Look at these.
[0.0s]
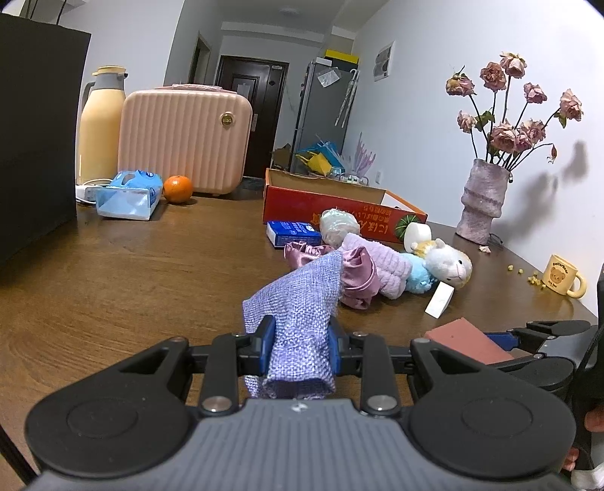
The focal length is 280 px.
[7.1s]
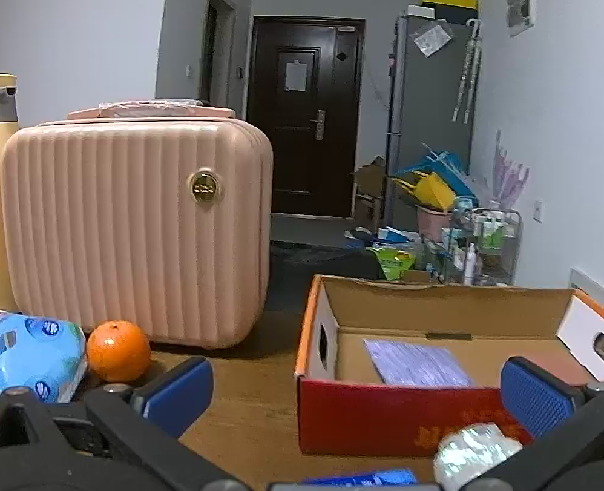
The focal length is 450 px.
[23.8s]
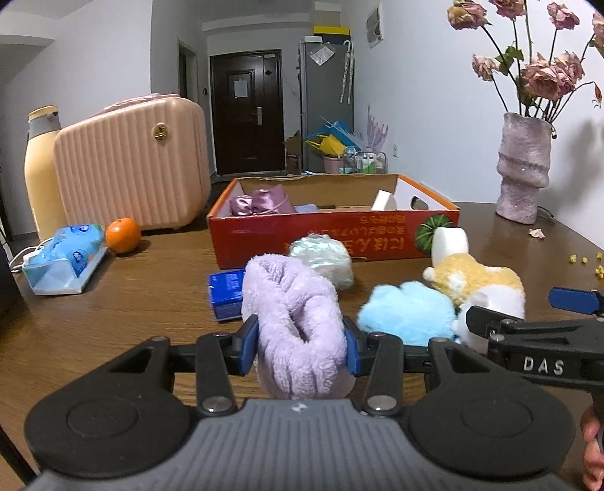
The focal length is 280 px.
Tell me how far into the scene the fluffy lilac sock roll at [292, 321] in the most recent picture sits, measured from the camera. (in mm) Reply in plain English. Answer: The z-distance from the camera to the fluffy lilac sock roll at [292, 321] in the most recent picture is 142 mm.
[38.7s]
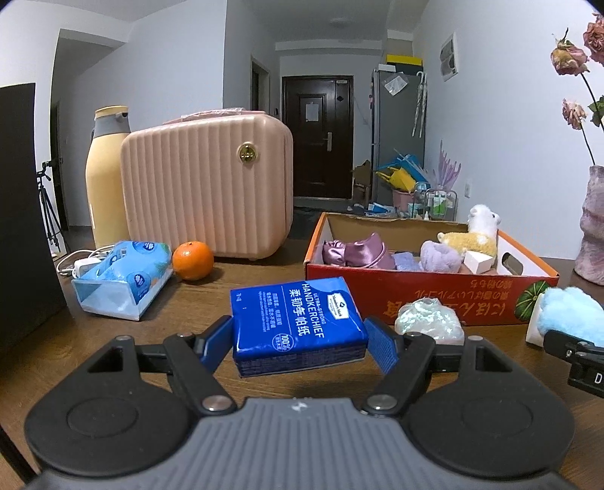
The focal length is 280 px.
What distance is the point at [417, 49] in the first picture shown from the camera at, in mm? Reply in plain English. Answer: The depth at the point at [417, 49] in the first picture shown is 1448 mm.
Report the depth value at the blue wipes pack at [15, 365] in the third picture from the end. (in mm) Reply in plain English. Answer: Relative to the camera, the blue wipes pack at [15, 365] in the third picture from the end sits at a depth of 302 mm.
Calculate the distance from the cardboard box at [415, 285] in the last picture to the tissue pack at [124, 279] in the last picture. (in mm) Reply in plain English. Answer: In the real scene, the cardboard box at [415, 285] in the last picture and the tissue pack at [124, 279] in the last picture are separated by 324 mm, point to point.
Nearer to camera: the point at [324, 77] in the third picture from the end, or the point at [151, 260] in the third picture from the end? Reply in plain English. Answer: In the comparison between the point at [324, 77] in the third picture from the end and the point at [151, 260] in the third picture from the end, the closer to the camera is the point at [151, 260] in the third picture from the end.
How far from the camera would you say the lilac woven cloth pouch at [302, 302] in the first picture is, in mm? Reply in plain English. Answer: The z-distance from the camera to the lilac woven cloth pouch at [302, 302] in the first picture is 143 mm.
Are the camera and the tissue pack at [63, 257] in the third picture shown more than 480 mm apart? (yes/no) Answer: no
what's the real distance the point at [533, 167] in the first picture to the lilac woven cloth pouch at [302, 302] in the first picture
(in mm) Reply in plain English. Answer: The direct distance between the point at [533, 167] in the first picture and the lilac woven cloth pouch at [302, 302] in the first picture works out to 988 mm.
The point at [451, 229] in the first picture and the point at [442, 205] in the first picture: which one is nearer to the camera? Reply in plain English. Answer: Of the point at [451, 229] in the first picture and the point at [442, 205] in the first picture, the one in front from the camera's view is the point at [451, 229] in the first picture.
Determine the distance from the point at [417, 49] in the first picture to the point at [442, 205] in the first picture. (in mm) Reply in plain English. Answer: The distance separating the point at [417, 49] in the first picture and the point at [442, 205] in the first picture is roughly 1171 mm.
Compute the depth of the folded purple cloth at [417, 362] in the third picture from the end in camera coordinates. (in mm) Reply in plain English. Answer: Relative to the camera, the folded purple cloth at [417, 362] in the third picture from the end sits at a depth of 382 mm.
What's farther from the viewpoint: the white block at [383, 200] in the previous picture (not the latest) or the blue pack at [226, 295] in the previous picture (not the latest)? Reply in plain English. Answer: Comparing how far the white block at [383, 200] in the previous picture (not the latest) and the blue pack at [226, 295] in the previous picture (not the latest) are from the camera, the farther is the white block.
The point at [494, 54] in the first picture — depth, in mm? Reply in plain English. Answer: As far as I can tell, the point at [494, 54] in the first picture is 780 mm from the camera.
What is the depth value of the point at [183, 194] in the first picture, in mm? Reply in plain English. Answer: The distance between the camera and the point at [183, 194] in the first picture comes out to 522 mm.
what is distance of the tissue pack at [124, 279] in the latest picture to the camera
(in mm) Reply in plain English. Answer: The tissue pack at [124, 279] in the latest picture sits 283 mm from the camera.
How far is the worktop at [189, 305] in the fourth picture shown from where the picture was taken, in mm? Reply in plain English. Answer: The z-distance from the camera to the worktop at [189, 305] in the fourth picture shown is 339 mm.
